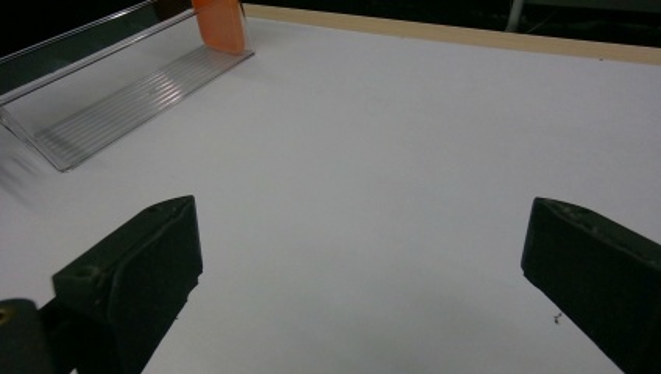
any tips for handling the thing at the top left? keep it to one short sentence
Grip it lightly by an edge, since the clear plastic looks thin and could crack.
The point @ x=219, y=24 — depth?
Looks like 41.5 cm.
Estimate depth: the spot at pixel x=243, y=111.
The spot at pixel x=243, y=111 sits about 33.3 cm away.
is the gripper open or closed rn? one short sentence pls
The gripper is open, with a wide gap between its jaws.
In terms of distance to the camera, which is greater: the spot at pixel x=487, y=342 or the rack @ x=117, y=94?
It's the rack @ x=117, y=94.
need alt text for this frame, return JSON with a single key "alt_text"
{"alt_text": "Two dark gripper jaws over a mostly bare white tabletop, with a clear ridged plastic holder and an orange item at the upper left."}
